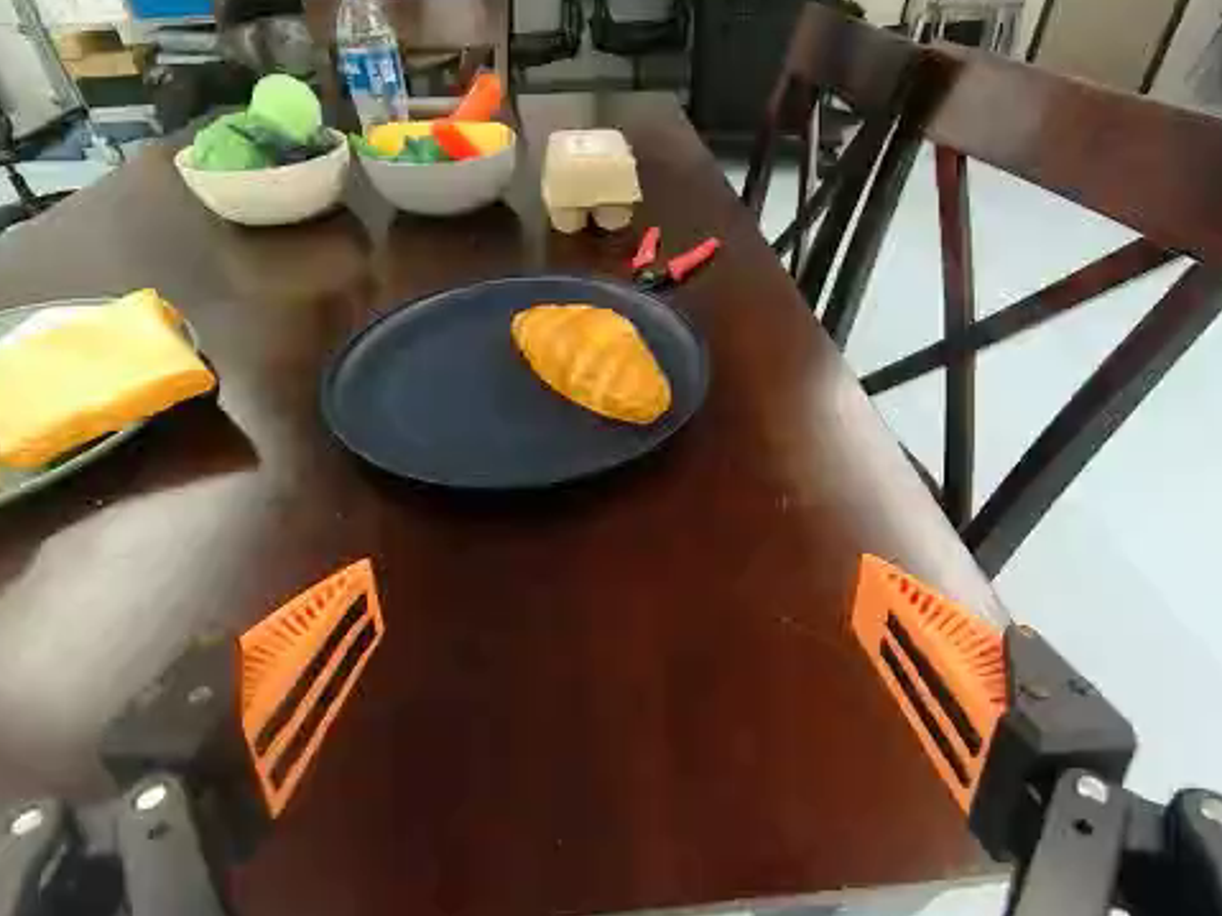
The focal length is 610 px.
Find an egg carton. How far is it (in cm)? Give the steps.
Position in the image: (595, 169)
Opposite edges: (539, 183), (636, 177)
Size in the image = sqrt((636 - 539)^2 + (183 - 177)^2) = 97 px
Actual size ≈ 9.5 cm
Depth = focal length * actual size / size in the image = 610 * 9.5 / 97 = 59.7 cm
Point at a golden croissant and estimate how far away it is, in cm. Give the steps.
Position in the image: (595, 358)
Opposite edges: (568, 398), (622, 317)
Size in the image = sqrt((622 - 568)^2 + (398 - 317)^2) = 97 px
Actual size ≈ 6.3 cm
Depth = focal length * actual size / size in the image = 610 * 6.3 / 97 = 39.6 cm
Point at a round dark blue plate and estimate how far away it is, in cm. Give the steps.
Position in the image: (414, 432)
Opposite edges: (319, 413), (708, 357)
Size in the image = sqrt((708 - 319)^2 + (413 - 357)^2) = 393 px
Actual size ≈ 25.7 cm
Depth = focal length * actual size / size in the image = 610 * 25.7 / 393 = 39.9 cm
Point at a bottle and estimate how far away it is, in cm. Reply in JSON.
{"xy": [368, 57], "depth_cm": 59.4}
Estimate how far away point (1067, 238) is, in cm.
228.5
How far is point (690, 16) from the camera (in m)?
3.122
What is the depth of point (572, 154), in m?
0.607
